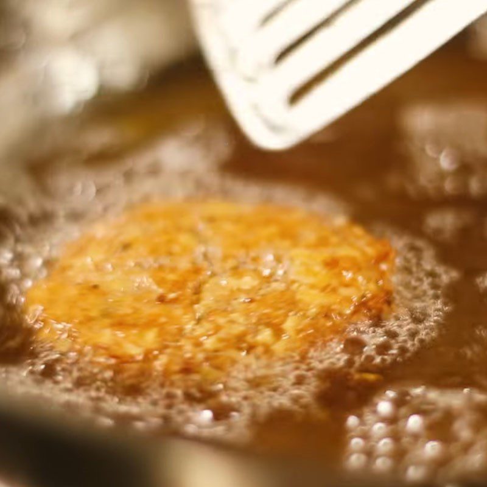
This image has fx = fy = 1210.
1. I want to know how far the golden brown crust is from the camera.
About 30 cm
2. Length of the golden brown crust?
About 9 cm
